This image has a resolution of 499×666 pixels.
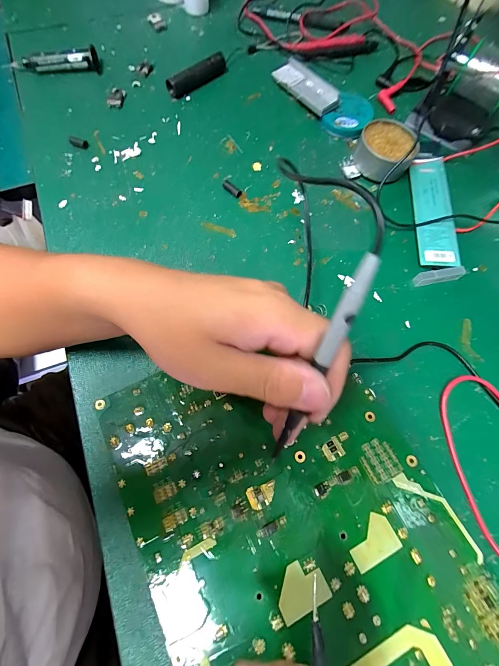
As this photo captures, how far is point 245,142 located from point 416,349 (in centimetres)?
30.4

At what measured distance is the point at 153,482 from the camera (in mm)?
209

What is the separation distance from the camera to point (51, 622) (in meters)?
0.262

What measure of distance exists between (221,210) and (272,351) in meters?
0.228

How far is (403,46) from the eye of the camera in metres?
0.418

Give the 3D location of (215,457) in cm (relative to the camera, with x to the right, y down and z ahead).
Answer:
(-2.5, 9.0, 21.6)

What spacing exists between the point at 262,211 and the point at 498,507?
34.7 centimetres

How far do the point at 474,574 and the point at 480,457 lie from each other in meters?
0.099

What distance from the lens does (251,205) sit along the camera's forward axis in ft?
1.083

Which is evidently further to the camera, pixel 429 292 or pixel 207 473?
pixel 429 292

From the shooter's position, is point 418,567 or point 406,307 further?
point 406,307

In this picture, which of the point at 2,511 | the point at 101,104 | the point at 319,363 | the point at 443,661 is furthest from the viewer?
the point at 101,104

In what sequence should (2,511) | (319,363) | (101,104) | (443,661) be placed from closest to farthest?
(319,363), (443,661), (2,511), (101,104)

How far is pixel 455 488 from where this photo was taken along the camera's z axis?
0.244 m

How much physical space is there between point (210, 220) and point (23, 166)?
0.226 metres

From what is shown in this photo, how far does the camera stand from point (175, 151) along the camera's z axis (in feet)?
1.160

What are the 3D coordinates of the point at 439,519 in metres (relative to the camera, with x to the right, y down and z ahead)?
(0.127, 0.124, 0.199)

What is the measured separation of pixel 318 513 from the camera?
202mm

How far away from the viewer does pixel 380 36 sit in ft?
1.368

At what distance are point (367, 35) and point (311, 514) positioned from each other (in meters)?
0.592

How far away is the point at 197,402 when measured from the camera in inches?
9.11

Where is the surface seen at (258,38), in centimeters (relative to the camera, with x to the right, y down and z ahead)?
(1.2, -41.5, 42.0)
